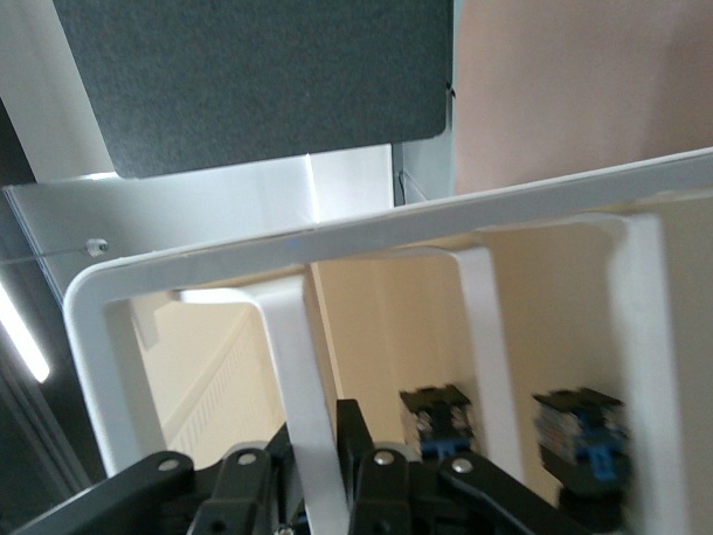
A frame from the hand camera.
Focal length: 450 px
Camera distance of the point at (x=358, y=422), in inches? It's roughly 5.7 in from the lens.
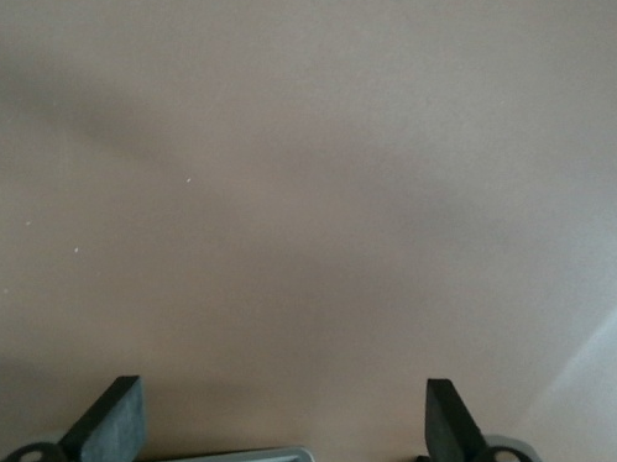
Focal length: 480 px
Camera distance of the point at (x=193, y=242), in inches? It's roughly 14.4 in from the lens.
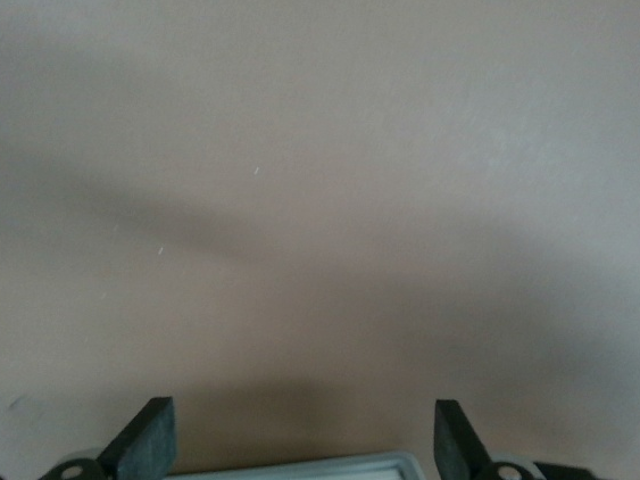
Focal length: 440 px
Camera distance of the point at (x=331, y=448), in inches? It's roughly 16.1 in from the lens.
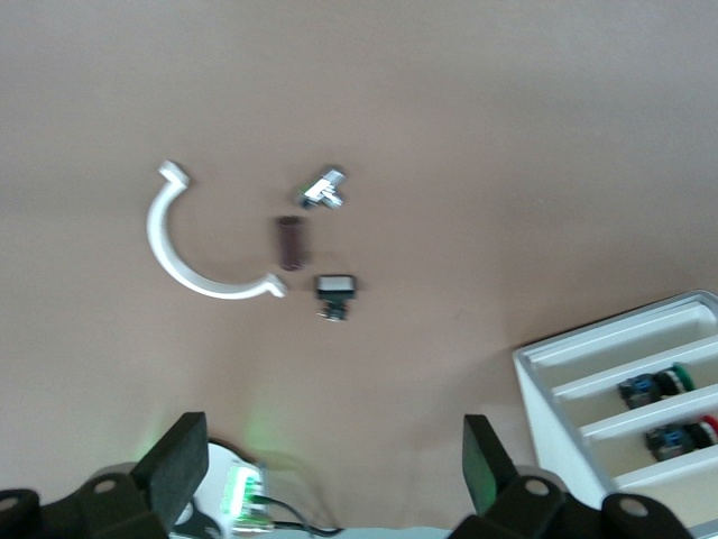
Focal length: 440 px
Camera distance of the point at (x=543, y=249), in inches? It's roughly 22.4 in from the lens.
